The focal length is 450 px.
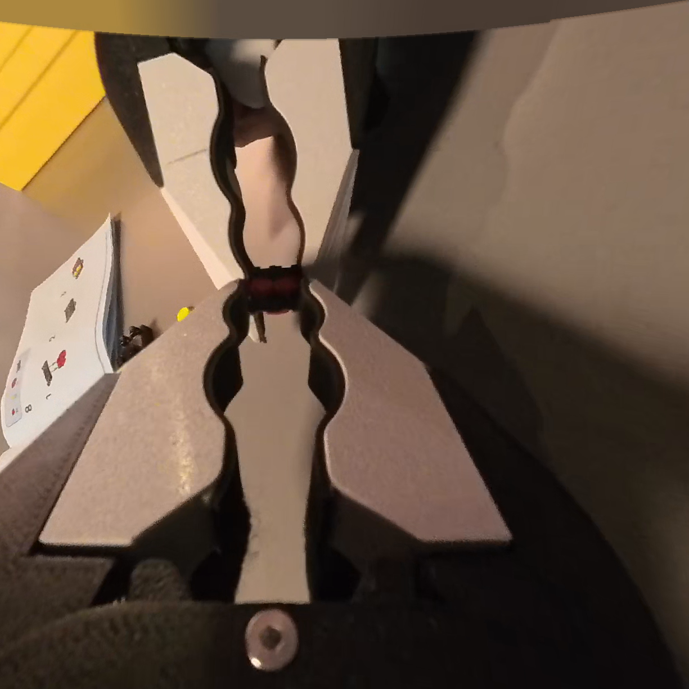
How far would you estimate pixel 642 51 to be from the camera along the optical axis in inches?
6.15

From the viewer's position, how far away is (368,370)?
98 mm

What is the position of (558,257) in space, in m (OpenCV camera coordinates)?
(0.061, -0.026, 0.145)

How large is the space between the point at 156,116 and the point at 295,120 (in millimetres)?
47

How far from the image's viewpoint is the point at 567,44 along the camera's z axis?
0.559 feet

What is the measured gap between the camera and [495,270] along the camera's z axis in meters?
0.153

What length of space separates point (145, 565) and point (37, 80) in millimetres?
482

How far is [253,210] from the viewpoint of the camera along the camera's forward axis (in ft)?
0.741

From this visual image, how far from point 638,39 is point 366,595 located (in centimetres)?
18.5

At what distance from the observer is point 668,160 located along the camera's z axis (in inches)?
5.54

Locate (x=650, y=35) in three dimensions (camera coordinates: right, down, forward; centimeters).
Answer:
(9.3, -9.8, 15.7)

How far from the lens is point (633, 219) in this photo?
139 millimetres

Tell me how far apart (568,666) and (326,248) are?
4.87 inches

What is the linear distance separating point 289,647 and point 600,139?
0.535 ft

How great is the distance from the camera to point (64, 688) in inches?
1.70

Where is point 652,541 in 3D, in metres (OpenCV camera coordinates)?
(0.066, 0.043, 0.113)

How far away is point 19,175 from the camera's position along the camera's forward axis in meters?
0.424

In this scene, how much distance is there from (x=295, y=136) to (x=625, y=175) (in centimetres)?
9.9
